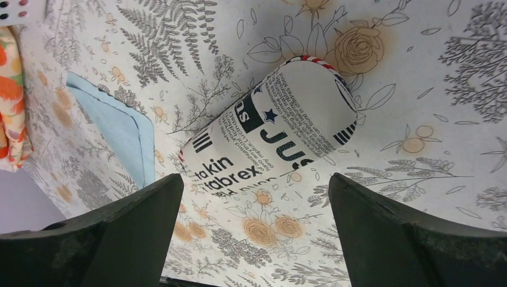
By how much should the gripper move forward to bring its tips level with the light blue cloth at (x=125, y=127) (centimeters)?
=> 12.6
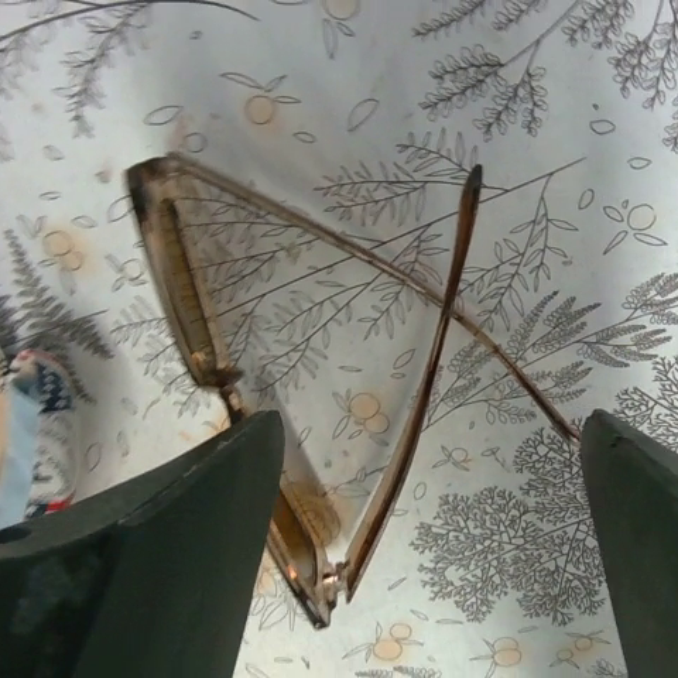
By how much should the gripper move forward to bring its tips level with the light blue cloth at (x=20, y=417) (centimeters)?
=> 2.3
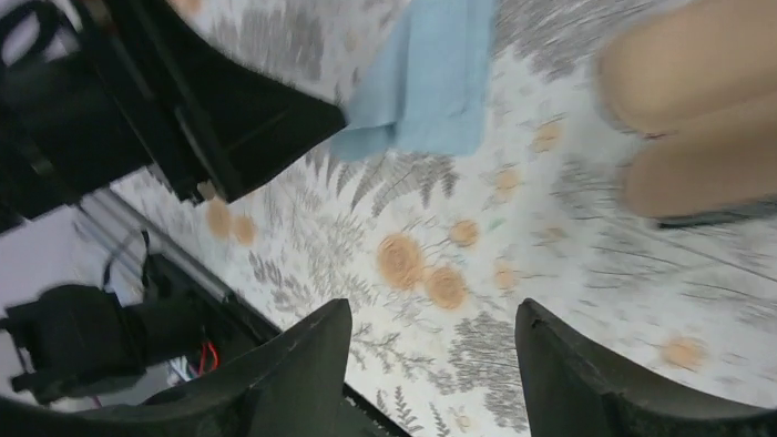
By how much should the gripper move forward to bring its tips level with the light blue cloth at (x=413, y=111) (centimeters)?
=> 19.2
